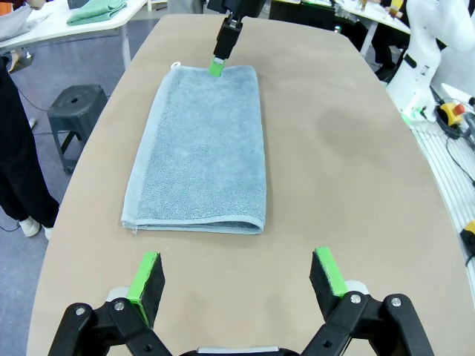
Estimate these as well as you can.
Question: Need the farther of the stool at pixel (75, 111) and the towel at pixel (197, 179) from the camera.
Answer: That would be the stool.

